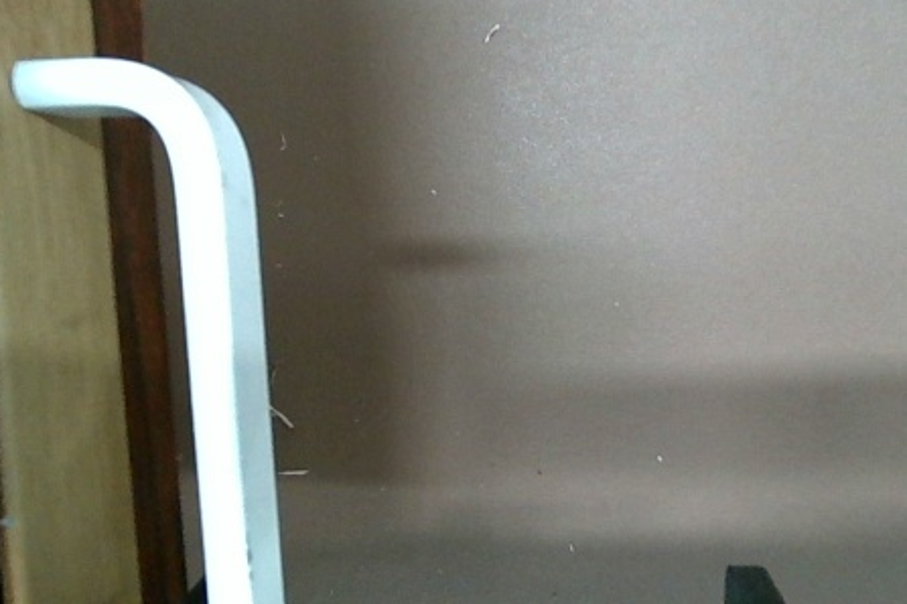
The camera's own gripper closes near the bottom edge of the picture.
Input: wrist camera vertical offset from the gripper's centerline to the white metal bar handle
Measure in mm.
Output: up by 97
